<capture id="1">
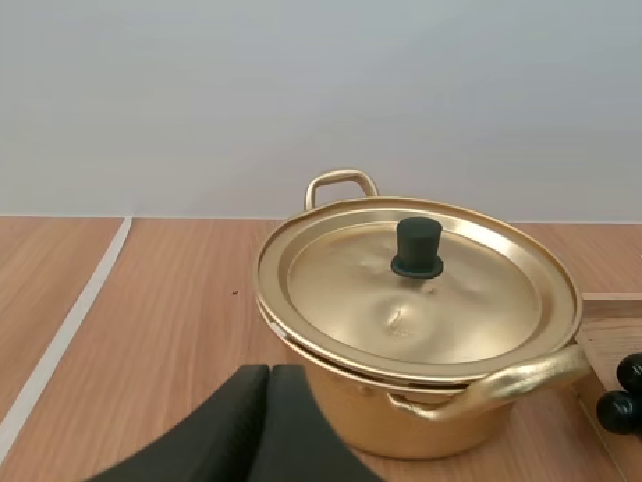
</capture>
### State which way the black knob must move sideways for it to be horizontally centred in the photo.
left

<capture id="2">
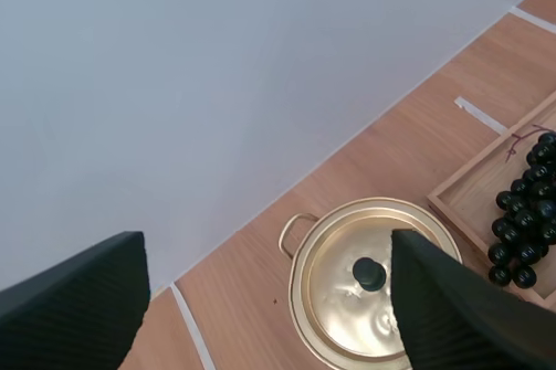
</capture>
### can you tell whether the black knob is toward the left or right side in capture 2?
right

